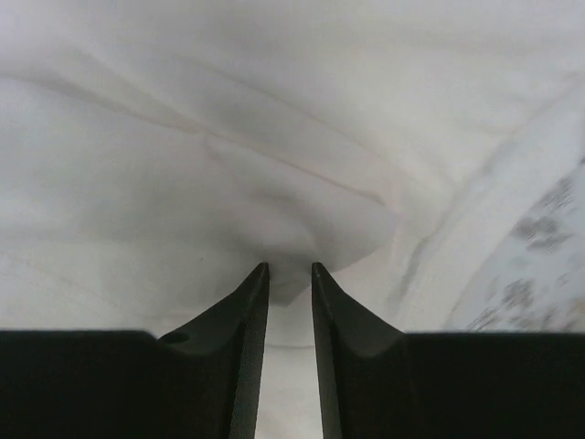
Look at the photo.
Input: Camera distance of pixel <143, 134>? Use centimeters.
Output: 12.4 cm.
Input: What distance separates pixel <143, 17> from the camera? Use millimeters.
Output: 110 mm.
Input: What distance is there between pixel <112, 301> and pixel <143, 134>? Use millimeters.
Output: 73 mm.
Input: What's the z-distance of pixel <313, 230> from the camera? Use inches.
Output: 5.9 in.
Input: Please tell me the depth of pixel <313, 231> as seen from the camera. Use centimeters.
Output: 15.1 cm.
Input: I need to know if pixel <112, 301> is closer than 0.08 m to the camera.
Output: No.
